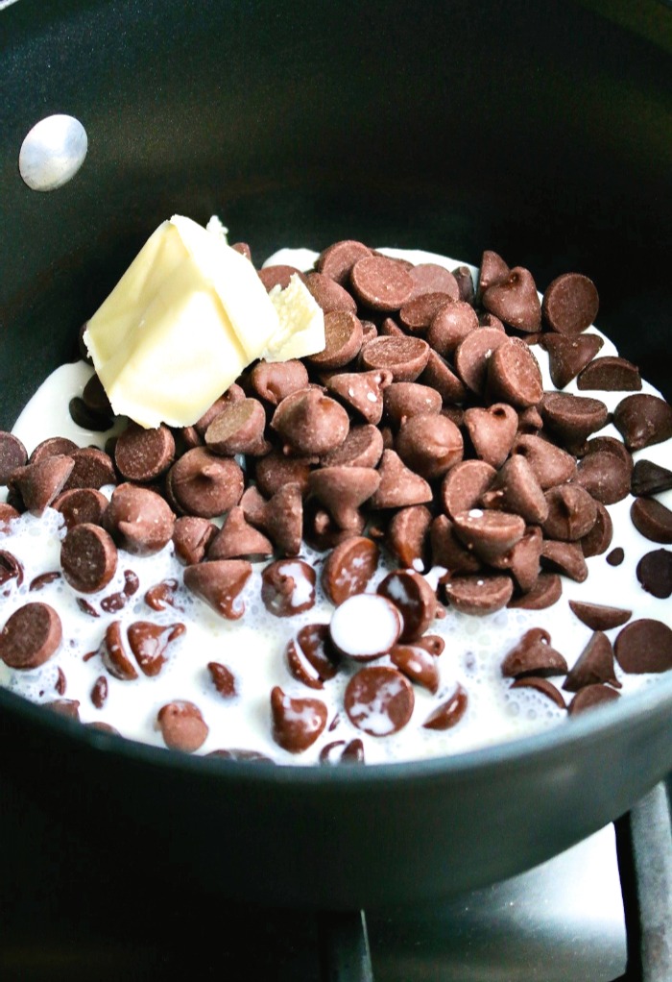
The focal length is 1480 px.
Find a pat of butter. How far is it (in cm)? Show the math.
Pixel: (192, 325)
Endpoints: (94, 364), (300, 282)
Size in pixels = sqrt((300 - 94)**2 + (364 - 282)**2) = 222 px
Actual size ~ 3.8 cm
Depth = focal length * actual size / size in pixels = 1480 * 3.8 / 222 = 25.3 cm
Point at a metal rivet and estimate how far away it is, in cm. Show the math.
Pixel: (52, 152)
Endpoints: (30, 186), (75, 119)
Size in pixels = sqrt((75 - 30)**2 + (186 - 119)**2) = 81 px
Actual size ~ 1.4 cm
Depth = focal length * actual size / size in pixels = 1480 * 1.4 / 81 = 25.6 cm
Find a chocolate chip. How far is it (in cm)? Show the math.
Pixel: (204, 483)
Endpoints: (168, 477), (241, 489)
Size in pixels = sqrt((241 - 168)**2 + (489 - 477)**2) = 74 px
Actual size ~ 1.3 cm
Depth = focal length * actual size / size in pixels = 1480 * 1.3 / 74 = 26.0 cm
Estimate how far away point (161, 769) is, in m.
0.17
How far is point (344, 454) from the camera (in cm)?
24.6
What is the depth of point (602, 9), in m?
0.25
